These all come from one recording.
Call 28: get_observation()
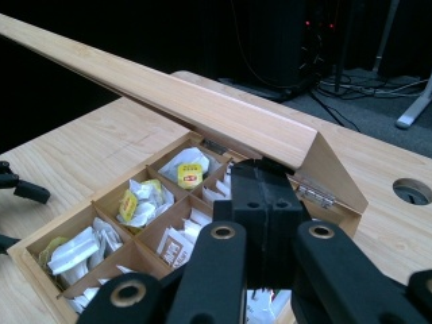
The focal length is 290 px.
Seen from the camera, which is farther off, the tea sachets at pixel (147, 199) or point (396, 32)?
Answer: point (396, 32)
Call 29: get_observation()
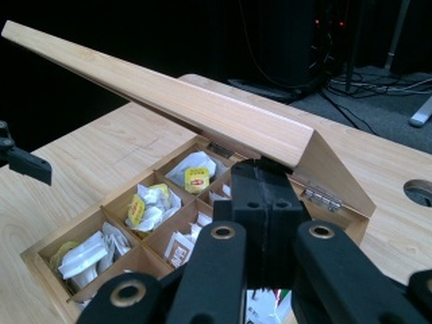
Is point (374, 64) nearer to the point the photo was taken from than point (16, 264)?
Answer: no
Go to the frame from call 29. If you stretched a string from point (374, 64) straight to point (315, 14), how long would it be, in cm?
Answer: 75.5 cm
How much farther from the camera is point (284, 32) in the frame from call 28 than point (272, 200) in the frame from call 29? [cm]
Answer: 144.7 cm
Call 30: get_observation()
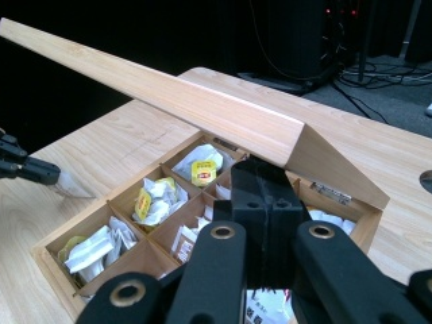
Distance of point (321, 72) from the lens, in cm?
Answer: 166.9 cm
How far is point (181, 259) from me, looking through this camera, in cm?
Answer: 27.3 cm
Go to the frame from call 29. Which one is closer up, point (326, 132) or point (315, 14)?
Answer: point (326, 132)
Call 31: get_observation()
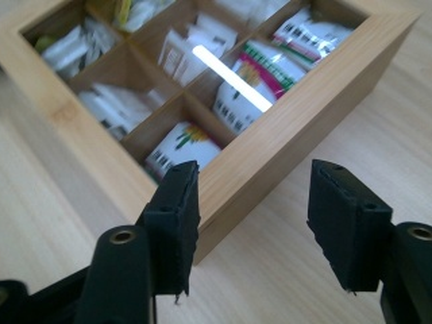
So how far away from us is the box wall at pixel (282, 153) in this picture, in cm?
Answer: 17.4 cm
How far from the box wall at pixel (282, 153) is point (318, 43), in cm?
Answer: 9.5 cm
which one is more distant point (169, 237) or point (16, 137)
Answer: point (16, 137)
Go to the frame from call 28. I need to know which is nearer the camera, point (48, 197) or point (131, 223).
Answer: point (131, 223)
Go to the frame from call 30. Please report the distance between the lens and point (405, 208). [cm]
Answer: 33.0 cm
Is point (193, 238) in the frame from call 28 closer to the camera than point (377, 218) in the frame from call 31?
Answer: no
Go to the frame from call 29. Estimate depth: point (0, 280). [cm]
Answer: 34.3 cm
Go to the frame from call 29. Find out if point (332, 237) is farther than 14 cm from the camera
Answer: no
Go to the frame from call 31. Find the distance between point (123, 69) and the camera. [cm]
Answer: 23.9 cm
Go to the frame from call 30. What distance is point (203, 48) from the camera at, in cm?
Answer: 148.3 cm
